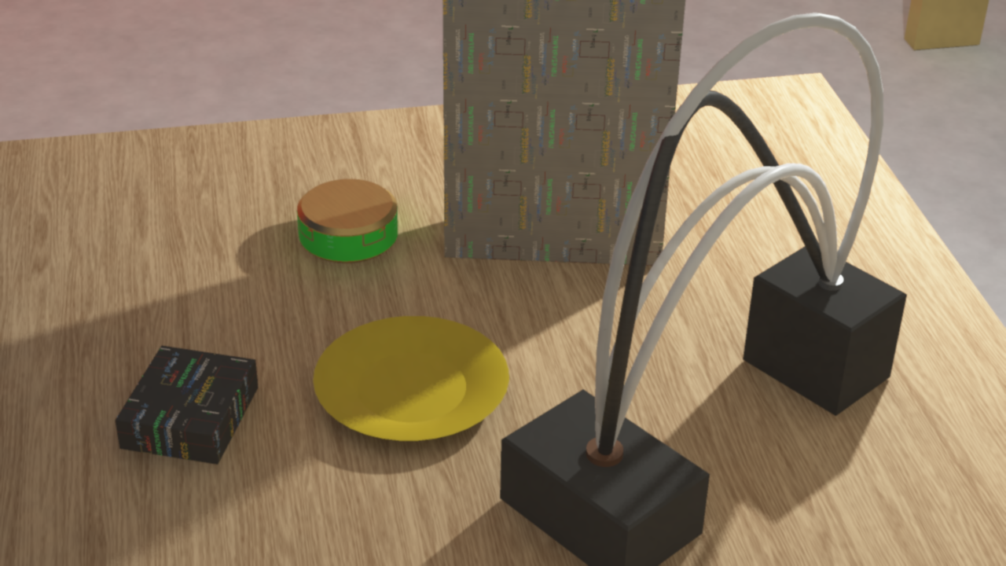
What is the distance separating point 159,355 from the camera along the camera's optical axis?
1.201m

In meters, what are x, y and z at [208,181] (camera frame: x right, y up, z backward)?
(-0.265, 0.091, -1.448)

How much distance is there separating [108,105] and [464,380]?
2.011 meters

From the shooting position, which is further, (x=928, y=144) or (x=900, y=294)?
(x=928, y=144)

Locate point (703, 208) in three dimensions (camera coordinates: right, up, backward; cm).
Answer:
(13.0, 4.8, -104.2)

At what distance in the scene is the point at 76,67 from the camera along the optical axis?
3174 millimetres

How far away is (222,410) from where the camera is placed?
1152 mm

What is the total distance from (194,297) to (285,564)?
0.314 meters

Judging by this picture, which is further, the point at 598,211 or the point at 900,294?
the point at 598,211

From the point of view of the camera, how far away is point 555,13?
4.002ft

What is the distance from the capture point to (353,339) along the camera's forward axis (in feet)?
4.085

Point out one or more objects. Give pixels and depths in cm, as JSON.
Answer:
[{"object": "can", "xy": [347, 221], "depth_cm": 133.8}, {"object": "plate", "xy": [411, 378], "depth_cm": 122.3}]

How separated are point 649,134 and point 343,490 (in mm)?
380

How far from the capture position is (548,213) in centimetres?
132.7

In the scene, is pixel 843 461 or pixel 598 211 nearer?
pixel 843 461

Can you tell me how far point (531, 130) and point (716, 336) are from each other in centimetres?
22.0

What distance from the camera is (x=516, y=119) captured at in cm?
127.6

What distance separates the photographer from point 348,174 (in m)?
1.463
